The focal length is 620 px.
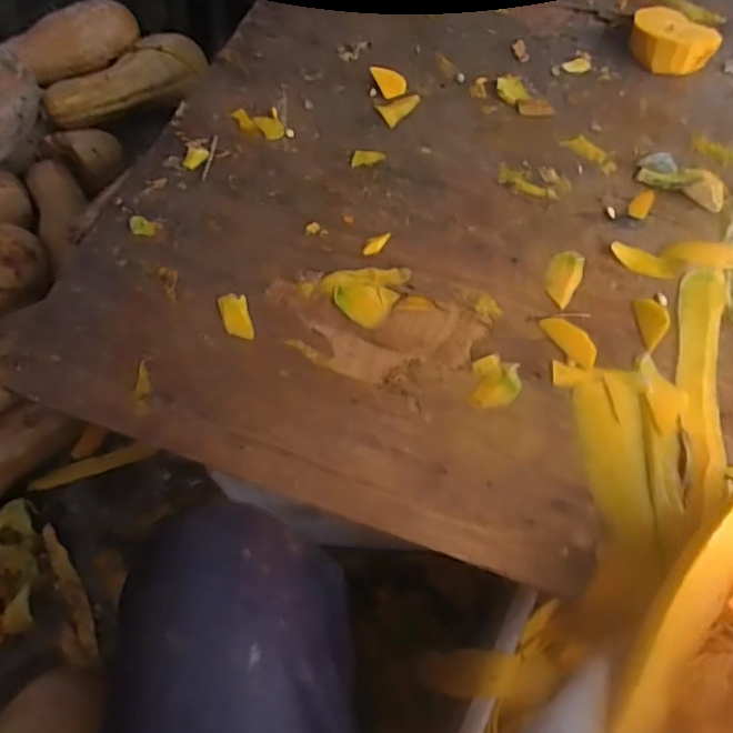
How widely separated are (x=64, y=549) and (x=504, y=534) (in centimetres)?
63.1

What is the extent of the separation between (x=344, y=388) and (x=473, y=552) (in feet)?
0.508

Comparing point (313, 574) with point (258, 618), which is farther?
point (313, 574)

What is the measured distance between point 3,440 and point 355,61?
2.028ft

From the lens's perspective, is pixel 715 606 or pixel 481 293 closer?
pixel 715 606

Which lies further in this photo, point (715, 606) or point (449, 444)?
point (449, 444)

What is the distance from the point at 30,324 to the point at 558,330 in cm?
44.8

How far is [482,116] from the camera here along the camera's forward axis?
0.616 metres

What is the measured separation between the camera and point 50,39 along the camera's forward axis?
40.41 inches

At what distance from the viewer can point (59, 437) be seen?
2.745 feet

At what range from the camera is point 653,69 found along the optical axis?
63.1cm

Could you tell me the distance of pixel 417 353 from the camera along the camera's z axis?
1.638ft

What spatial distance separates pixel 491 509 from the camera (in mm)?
441

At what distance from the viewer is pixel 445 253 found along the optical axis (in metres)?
0.537

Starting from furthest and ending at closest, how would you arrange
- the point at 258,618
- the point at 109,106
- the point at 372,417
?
the point at 109,106, the point at 372,417, the point at 258,618

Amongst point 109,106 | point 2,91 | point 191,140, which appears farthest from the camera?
point 109,106

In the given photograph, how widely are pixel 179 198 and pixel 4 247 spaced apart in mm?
475

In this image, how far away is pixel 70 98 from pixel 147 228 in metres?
0.582

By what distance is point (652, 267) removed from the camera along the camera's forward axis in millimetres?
520

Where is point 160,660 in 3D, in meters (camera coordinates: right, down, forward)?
(-0.100, 0.143, 0.302)

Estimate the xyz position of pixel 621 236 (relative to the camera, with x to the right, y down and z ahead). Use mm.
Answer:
(223, -114, 544)

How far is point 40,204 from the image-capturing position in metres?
1.016

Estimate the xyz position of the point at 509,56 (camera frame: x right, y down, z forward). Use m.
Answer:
(0.150, -0.327, 0.656)
